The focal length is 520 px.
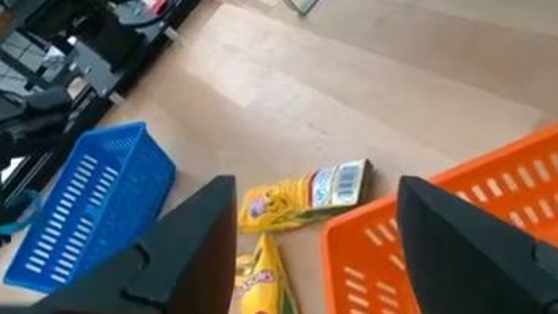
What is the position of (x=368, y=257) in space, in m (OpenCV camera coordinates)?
(0.045, 0.050, 0.265)

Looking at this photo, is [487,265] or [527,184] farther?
[527,184]

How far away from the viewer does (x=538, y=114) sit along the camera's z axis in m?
0.283

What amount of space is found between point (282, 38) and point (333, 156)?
0.551ft

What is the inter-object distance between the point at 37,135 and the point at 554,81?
15.45 inches

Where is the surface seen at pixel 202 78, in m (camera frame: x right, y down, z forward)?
(-0.082, -0.084, 0.545)

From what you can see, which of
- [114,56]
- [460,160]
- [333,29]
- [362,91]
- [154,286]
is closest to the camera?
[154,286]

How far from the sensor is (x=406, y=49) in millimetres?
374

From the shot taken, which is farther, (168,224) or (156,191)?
(156,191)

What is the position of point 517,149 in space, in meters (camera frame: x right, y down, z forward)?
(0.101, -0.003, 0.219)

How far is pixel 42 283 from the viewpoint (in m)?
0.469

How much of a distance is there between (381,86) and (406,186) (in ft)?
0.912

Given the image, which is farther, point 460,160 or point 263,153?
point 263,153

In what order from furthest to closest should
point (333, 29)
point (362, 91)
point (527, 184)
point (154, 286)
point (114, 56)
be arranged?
point (114, 56)
point (333, 29)
point (362, 91)
point (527, 184)
point (154, 286)

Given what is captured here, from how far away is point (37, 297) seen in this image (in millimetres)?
518

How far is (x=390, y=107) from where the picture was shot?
13.98 inches

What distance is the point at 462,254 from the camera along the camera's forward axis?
3.15 inches

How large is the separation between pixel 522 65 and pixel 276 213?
0.178 m

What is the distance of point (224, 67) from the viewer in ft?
1.731

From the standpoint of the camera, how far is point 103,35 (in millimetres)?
621

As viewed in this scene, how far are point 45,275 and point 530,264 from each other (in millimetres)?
481

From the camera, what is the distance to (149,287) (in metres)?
0.063

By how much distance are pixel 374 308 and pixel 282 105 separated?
8.50 inches
